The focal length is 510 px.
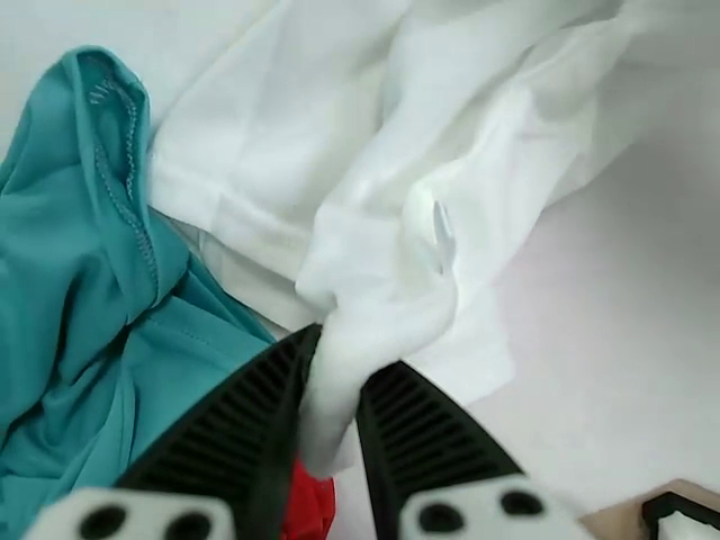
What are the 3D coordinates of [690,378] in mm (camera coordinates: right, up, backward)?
(136, -46, -211)

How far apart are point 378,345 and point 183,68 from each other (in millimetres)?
141

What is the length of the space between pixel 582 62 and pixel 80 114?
6.60 inches

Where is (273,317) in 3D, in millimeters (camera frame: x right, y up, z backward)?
(-38, -22, -223)

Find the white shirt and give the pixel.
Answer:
[371, 259]

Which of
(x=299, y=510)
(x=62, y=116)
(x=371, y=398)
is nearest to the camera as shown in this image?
(x=371, y=398)

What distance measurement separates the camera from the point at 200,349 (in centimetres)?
21.0

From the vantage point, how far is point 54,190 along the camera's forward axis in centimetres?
19.6

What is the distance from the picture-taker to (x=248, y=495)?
8.1cm

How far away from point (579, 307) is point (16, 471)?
240 mm

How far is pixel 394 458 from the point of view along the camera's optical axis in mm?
92

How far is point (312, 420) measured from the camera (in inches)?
4.72

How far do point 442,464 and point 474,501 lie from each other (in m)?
0.01

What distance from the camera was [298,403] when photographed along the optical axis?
0.12 m

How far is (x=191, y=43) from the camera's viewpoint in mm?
193

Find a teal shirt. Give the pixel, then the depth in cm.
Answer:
[90, 282], 19.1 cm

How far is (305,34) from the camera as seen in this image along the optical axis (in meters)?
0.19

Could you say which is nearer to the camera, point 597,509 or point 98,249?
point 98,249

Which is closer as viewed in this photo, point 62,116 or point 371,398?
point 371,398
